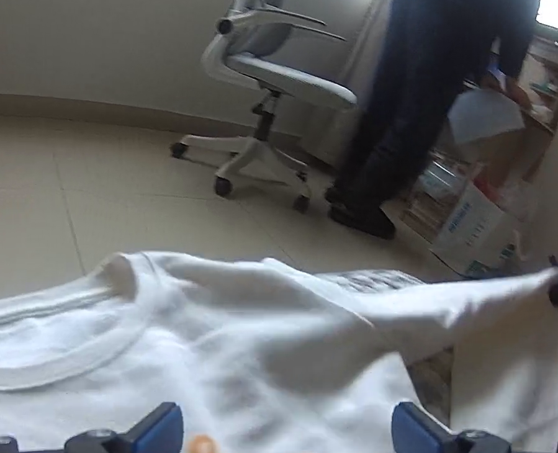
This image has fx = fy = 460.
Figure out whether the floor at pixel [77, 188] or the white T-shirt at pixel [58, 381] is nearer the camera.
the white T-shirt
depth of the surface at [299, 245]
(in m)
1.45 meters
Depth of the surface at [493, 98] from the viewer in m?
1.66 meters
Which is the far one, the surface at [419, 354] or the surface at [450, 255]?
the surface at [450, 255]
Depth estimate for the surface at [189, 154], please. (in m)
1.88 meters
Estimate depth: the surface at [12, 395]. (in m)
0.15 meters
